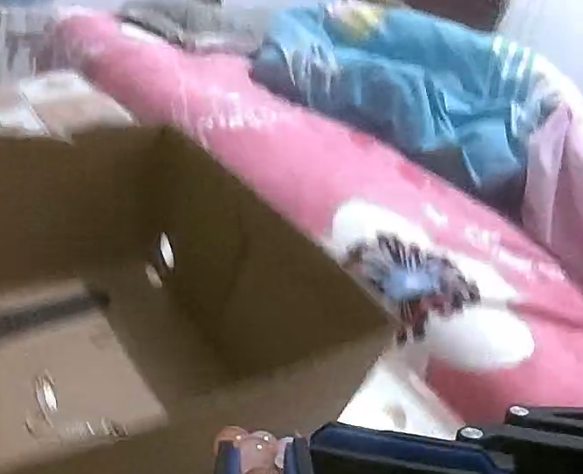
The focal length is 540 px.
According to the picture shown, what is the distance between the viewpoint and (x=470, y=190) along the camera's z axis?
2.343ft

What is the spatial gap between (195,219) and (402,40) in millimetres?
682

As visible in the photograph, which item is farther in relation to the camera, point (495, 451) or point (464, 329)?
point (464, 329)

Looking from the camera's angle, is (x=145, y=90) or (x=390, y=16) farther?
(x=390, y=16)

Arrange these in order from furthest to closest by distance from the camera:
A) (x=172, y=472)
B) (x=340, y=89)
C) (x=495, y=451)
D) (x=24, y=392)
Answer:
1. (x=340, y=89)
2. (x=24, y=392)
3. (x=172, y=472)
4. (x=495, y=451)

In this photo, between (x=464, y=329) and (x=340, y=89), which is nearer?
(x=464, y=329)

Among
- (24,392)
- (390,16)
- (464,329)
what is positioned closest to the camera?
(24,392)

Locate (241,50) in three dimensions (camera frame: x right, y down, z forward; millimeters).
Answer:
(-87, -350, 955)

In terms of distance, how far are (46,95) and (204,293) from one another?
1.448 ft

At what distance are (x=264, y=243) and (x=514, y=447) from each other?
0.18 m

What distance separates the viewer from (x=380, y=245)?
0.48 meters

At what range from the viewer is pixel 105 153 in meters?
0.33

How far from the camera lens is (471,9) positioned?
2618 millimetres

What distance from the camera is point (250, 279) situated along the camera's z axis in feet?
1.01

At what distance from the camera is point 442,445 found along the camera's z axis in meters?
0.14

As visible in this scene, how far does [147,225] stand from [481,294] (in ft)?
0.94

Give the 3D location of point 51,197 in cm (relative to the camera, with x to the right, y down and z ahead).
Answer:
(-15.0, -2.9, 31.6)

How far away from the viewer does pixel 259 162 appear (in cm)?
57.0

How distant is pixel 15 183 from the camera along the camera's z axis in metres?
0.29

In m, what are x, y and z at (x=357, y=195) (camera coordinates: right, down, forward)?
(0.068, -0.044, 0.551)

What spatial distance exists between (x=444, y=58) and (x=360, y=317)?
0.72 m

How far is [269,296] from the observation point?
29.8 cm

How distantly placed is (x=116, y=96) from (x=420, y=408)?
1.952ft
